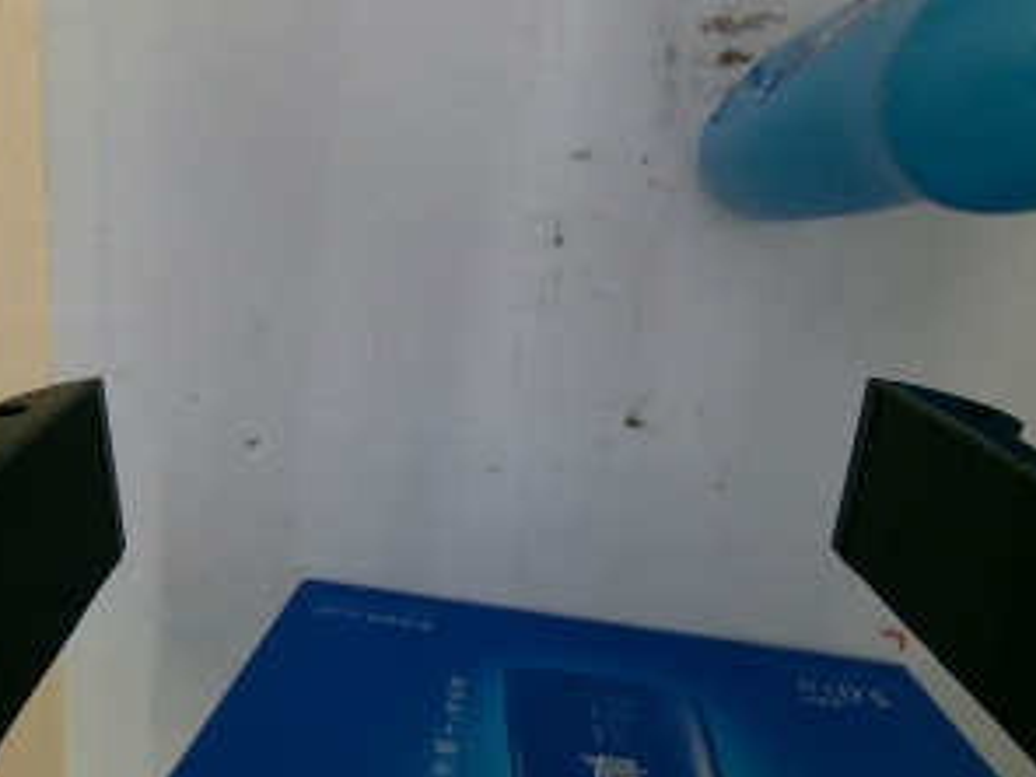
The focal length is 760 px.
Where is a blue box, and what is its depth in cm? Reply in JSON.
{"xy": [418, 701], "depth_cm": 24.7}
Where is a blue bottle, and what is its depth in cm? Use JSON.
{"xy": [957, 99], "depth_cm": 12.1}
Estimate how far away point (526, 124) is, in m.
0.280
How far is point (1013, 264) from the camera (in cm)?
26.7
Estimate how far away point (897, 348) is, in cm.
27.7
